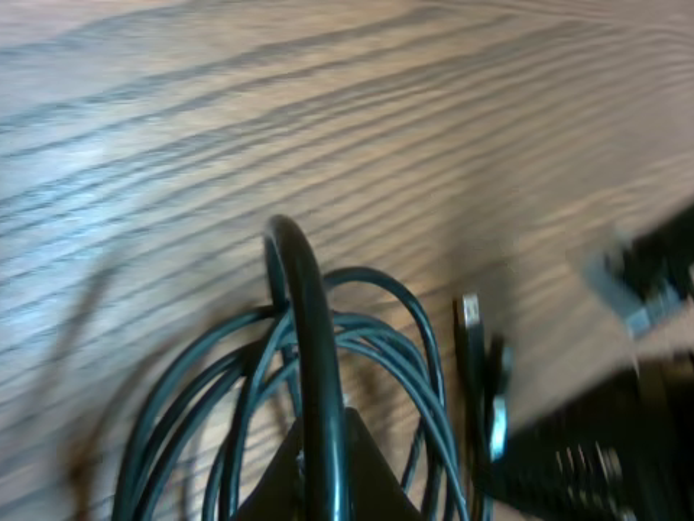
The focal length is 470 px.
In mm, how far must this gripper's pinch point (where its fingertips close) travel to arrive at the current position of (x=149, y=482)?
64

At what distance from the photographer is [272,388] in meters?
0.15

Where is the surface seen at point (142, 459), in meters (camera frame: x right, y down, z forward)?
(-0.056, 0.054, 0.126)

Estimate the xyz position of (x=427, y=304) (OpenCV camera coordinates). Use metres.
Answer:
(0.035, 0.020, 0.211)

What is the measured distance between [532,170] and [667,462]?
170mm

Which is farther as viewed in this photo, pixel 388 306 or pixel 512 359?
pixel 512 359

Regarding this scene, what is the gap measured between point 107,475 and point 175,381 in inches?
1.14

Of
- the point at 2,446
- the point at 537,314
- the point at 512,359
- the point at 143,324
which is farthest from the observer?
the point at 537,314

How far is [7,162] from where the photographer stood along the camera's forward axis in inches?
4.35

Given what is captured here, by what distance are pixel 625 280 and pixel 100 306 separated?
0.18 metres

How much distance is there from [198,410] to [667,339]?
0.43 metres

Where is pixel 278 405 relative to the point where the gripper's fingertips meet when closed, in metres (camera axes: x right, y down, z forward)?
(-0.020, 0.015, 0.062)

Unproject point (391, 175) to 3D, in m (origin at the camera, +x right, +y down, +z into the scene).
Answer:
(0.018, -0.036, 0.199)

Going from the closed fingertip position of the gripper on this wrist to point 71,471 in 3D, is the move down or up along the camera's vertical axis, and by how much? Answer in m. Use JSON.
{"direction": "down", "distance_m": 0.020}

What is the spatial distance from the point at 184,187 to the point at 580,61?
12.06 inches

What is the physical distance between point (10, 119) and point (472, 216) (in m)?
0.19

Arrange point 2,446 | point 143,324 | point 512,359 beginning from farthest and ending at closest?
point 512,359 > point 143,324 > point 2,446

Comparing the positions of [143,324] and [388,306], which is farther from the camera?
[388,306]

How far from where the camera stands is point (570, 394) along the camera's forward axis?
29.9 cm

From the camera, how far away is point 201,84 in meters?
0.14

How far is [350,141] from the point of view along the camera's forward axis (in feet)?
0.60

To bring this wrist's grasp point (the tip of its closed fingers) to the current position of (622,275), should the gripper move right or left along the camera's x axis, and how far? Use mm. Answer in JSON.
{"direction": "right", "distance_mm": 107}

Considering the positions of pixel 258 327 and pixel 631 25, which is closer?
pixel 258 327

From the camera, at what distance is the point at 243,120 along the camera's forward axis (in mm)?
154

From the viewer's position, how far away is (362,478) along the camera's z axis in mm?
64

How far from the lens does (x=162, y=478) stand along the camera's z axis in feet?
0.41

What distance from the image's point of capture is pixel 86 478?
11.9 cm
